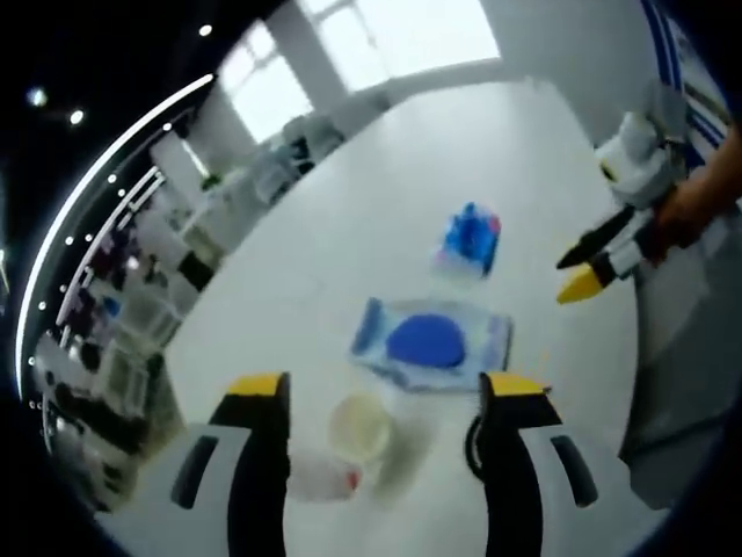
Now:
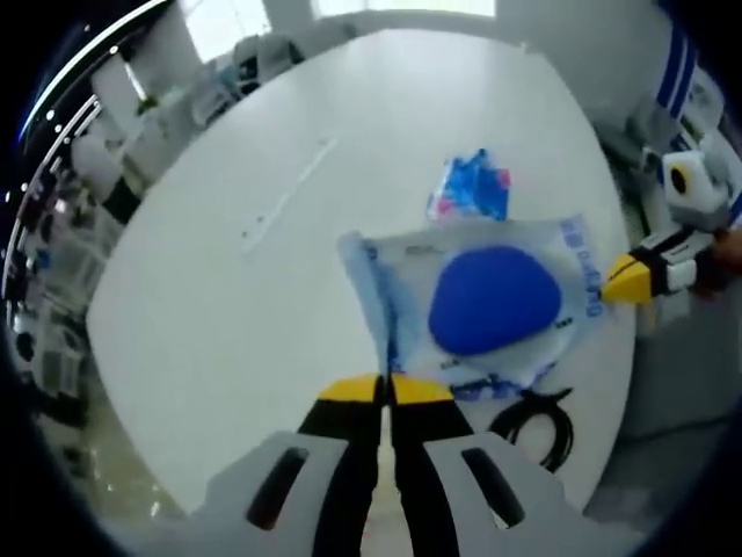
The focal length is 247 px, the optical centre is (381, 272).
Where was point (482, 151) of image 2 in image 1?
[472, 205]
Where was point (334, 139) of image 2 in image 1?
[369, 216]
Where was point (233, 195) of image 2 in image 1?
[298, 264]
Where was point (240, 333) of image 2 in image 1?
[300, 357]
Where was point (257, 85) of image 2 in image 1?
[312, 164]
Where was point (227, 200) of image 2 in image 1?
[294, 268]
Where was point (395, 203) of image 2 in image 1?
[411, 260]
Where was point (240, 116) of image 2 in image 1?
[298, 199]
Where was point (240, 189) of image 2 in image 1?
[303, 260]
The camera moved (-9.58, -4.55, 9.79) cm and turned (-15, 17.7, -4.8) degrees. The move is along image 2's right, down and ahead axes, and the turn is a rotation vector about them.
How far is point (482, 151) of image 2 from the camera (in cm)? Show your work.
Match in image 1: (472, 205)
Lens distortion: too large to triangulate
Estimated depth ~ 30.4 cm
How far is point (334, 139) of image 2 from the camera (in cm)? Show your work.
Match in image 1: (369, 216)
Lens distortion: too large to triangulate
Estimated depth ~ 41.6 cm
